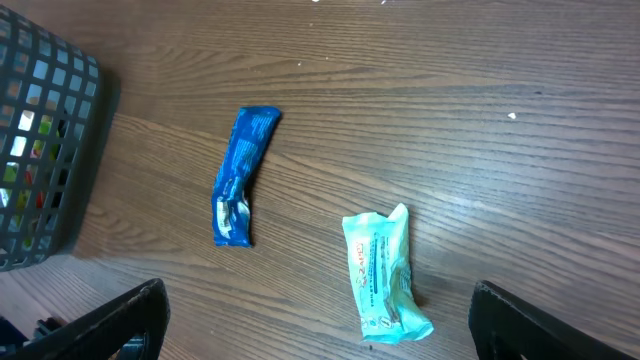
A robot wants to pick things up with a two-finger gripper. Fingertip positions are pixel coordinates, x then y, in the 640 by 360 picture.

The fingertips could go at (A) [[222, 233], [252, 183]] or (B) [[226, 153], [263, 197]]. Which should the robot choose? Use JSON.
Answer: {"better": "B", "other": "too_narrow"}

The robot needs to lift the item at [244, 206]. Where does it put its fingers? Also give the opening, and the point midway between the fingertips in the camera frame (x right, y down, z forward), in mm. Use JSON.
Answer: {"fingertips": [[217, 171], [270, 183]], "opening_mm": 85, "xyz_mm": [-94, -2, 411]}

